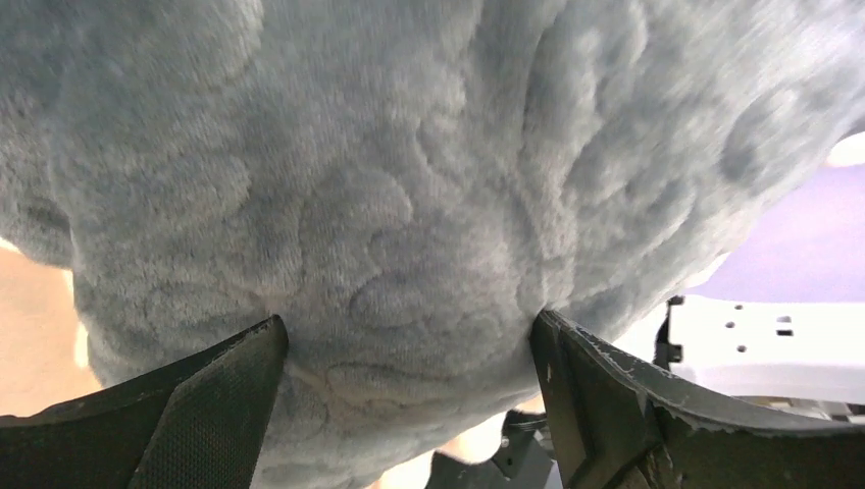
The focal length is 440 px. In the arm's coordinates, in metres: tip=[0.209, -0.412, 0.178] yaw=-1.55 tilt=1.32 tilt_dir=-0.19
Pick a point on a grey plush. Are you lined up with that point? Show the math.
Grey plush: at (298, 191)
Where the gripper would land, going straight down: (415, 320)
Offset right in the picture ≈ -0.052 m
Offset up in the picture ≈ 0.024 m
Picture right, in the arm's axes = (cos(yaw), sin(yaw)) = (cos(-1.55), sin(-1.55)) = (0.021, -1.000)
Picture up, in the arm's axes = (-sin(yaw), cos(yaw)) = (1.000, 0.021)
Move = offset right × picture right + offset up × picture up = -0.052 × (0.021, -1.000) + 0.024 × (1.000, 0.021) = (0.023, 0.053) m
Goal = tip + move = (0.209, -0.412) + (0.023, 0.053) = (0.232, -0.359) m
Distance to move = √(0.023² + 0.053²) = 0.058 m
Lined up (within 0.02 m)? 0.058 ≥ 0.02, so no
